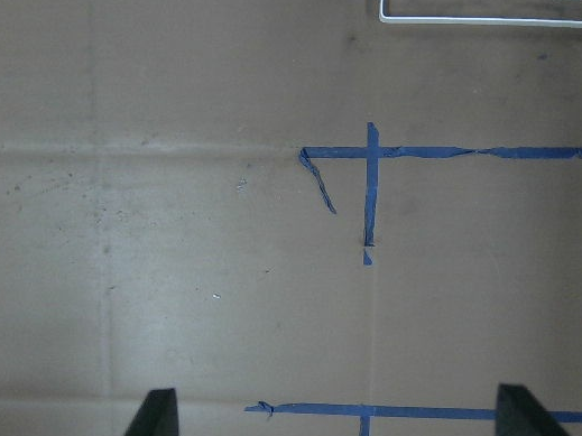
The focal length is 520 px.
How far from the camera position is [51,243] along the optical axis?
1.613 feet

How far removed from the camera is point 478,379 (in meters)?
0.479

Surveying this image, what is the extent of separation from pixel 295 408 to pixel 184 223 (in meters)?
0.203

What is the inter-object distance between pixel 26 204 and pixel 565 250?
1.618 ft

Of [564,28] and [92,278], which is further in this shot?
[92,278]

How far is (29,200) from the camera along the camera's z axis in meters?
0.488

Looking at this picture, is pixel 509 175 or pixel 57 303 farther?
pixel 57 303

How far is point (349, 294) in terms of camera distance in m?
0.478

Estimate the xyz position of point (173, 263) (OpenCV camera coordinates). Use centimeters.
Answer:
(-10.9, 4.3, 48.6)

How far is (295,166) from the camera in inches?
18.43

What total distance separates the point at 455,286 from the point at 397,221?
0.260ft

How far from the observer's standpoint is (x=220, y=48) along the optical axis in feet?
1.512

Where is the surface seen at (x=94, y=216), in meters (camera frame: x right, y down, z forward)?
(-0.182, -0.001, 0.486)

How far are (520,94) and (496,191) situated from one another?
0.086 m

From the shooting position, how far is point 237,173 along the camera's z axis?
0.472 metres

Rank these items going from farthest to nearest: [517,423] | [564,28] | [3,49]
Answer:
[3,49]
[564,28]
[517,423]

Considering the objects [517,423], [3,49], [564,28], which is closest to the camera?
[517,423]

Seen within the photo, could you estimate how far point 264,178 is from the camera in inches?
18.56

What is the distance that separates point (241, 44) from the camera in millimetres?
459

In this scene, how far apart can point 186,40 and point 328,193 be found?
0.185 metres

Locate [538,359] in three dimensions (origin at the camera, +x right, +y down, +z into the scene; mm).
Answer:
(225, 128, 473)

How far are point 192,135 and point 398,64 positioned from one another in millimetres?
193

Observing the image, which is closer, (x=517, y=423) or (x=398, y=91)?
(x=517, y=423)
